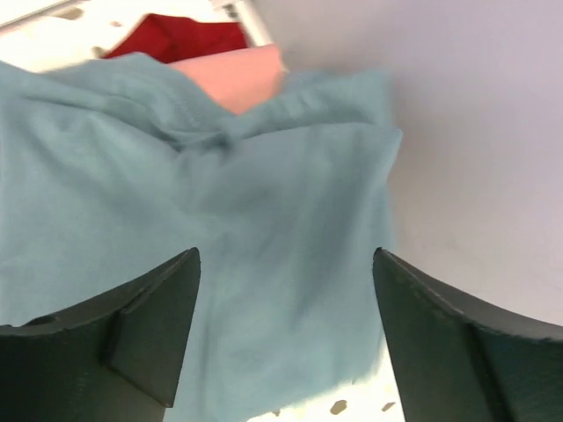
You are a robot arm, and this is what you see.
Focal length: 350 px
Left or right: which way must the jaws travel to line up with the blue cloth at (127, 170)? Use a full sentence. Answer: With respect to the fingers, the blue cloth is located on the left.
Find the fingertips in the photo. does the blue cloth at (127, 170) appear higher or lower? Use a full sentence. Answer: The blue cloth at (127, 170) is higher in the photo.
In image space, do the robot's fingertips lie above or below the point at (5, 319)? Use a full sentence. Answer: The robot's fingertips appear above the point at (5, 319) in the frame.
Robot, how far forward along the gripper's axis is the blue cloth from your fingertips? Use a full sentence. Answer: In the pointing direction, the distance still to close between the jaws and the blue cloth is 7.7 cm.
